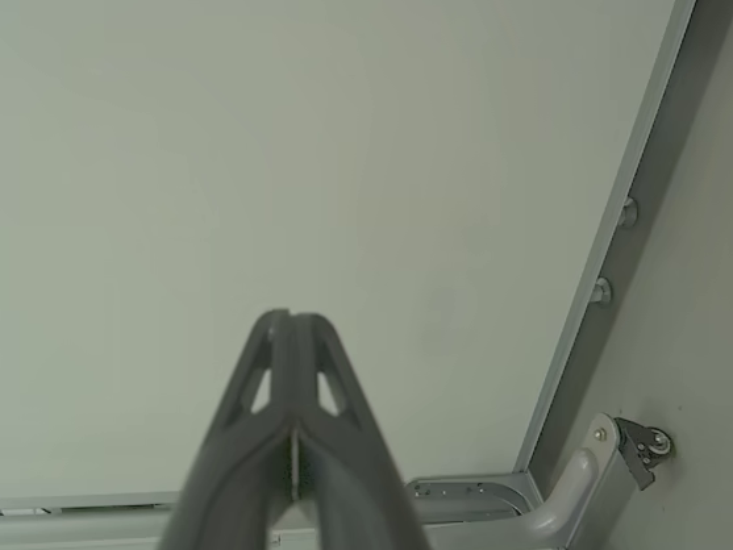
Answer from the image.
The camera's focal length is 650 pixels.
- Quick one: depth of the spot at pixel <263, 298>? Use a full sentence.
- The camera depth at the spot at pixel <263, 298> is 27.4 in.
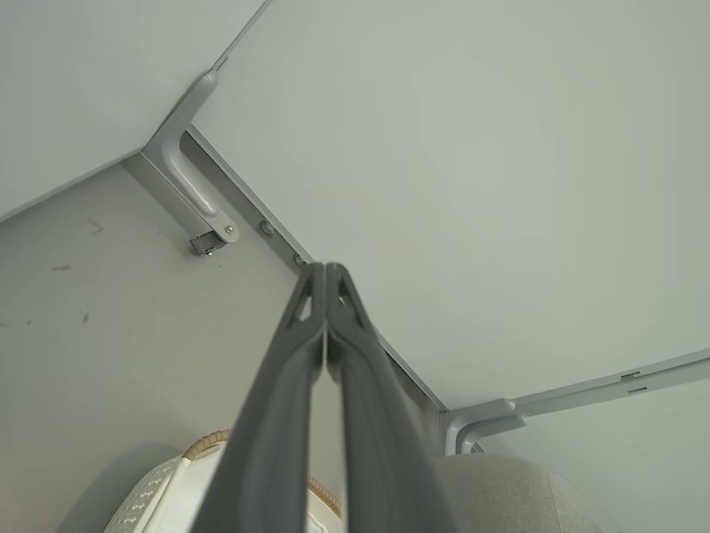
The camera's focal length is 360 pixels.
- Quick one: depth of the spot at pixel <88, 366>? Use a full sentence.
- The camera depth at the spot at pixel <88, 366> is 16.3 in.
